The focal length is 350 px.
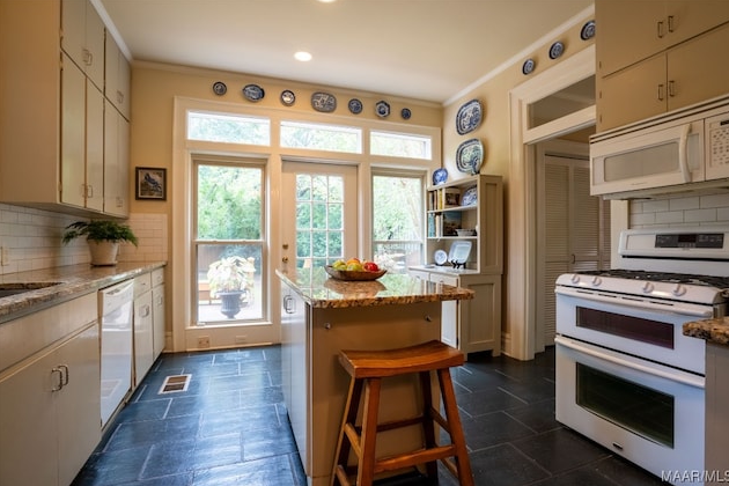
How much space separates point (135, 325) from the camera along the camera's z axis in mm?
2460

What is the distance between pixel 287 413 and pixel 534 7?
3318 mm

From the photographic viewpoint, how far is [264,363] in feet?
10.3

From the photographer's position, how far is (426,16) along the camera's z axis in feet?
8.78

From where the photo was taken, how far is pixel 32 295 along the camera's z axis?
1.29 meters

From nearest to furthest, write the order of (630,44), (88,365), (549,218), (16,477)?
(16,477) → (88,365) → (630,44) → (549,218)

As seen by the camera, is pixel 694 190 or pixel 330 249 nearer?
pixel 694 190

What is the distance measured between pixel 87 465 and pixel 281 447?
3.06 ft

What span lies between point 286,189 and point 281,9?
67.5 inches

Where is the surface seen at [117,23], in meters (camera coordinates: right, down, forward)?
(-1.95, -1.73, 2.78)

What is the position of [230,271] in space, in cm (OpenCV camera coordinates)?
(-142, 30, 373)

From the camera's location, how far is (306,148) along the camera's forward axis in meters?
3.85

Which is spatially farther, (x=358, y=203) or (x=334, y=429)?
(x=358, y=203)

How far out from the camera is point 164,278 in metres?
3.42

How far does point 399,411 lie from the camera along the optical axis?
156 centimetres

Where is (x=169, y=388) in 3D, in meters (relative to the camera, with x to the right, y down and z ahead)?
(-1.45, 1.08, 2.61)

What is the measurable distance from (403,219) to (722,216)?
9.45 feet

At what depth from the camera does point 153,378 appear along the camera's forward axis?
2.78 m

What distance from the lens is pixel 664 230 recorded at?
2.10m

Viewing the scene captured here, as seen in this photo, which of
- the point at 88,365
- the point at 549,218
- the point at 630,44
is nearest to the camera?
the point at 88,365

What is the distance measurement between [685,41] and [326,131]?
3.04 m

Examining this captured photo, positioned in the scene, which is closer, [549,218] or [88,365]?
[88,365]

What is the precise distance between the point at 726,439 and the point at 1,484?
6.46 ft
